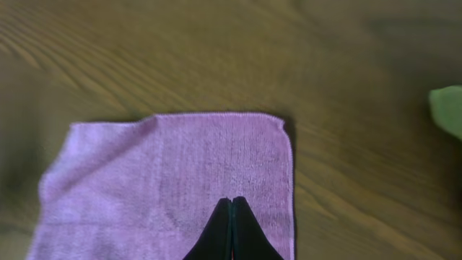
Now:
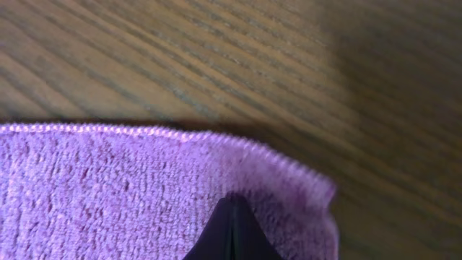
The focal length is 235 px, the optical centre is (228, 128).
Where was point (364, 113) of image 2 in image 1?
[302, 107]
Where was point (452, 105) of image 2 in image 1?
[334, 103]
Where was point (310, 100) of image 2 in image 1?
[283, 103]
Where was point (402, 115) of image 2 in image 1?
[316, 107]
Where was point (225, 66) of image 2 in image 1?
[252, 93]
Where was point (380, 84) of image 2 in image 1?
[308, 96]
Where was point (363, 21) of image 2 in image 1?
[301, 75]
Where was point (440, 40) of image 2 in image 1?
[329, 80]
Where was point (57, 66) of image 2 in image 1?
[192, 95]
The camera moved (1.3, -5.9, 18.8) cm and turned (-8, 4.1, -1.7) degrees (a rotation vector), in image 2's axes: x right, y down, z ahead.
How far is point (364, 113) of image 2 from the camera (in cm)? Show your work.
Match in image 1: (302, 107)
Lens distortion: small
Without the rotation = (302, 107) rotated by (8, -4.1, 1.7) degrees = (286, 76)
Shift in x = 286 - 364 = -78 px
Pixels from centre = 286 - 228 = 58 px
Depth = (focal length * move right - pixels from centre * move ahead) / shift = (235 * 1.3 - 58 * 18.8) / (-78) = (305.5 - 1090.4) / (-78) = -784.9 / (-78) = 10.1 cm
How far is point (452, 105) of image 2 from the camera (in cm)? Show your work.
Match in image 1: (334, 103)
Lens distortion: small
Without the rotation = (334, 103) rotated by (8, -4.1, 1.7) degrees = (318, 73)
Shift in x = 318 - 452 = -134 px
Pixels from centre = 318 - 228 = 90 px
Depth = (focal length * move right - pixels from centre * move ahead) / shift = (235 * 1.3 - 90 * 18.8) / (-134) = (305.5 - 1692) / (-134) = -1386.5 / (-134) = 10.3 cm
